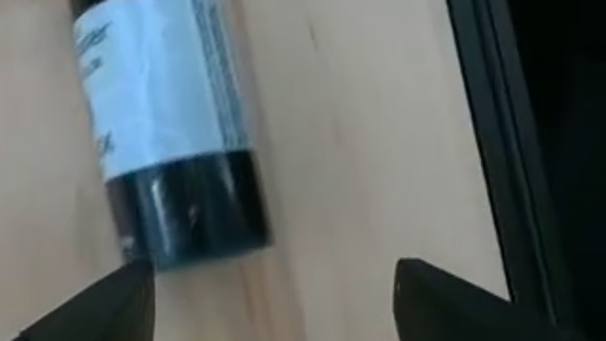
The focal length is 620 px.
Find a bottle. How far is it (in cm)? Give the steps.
Position in the image: (152, 38)
Opposite edges: (79, 59), (226, 30)
Size in the image = sqrt((226 - 79)^2 + (59 - 30)^2) = 150 px
Actual size: about 3.3 cm
Depth = focal length * actual size / size in the image = 620 * 3.3 / 150 = 13.6 cm
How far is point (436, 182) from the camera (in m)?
0.177
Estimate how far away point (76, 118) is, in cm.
15.6
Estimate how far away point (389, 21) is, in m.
0.180
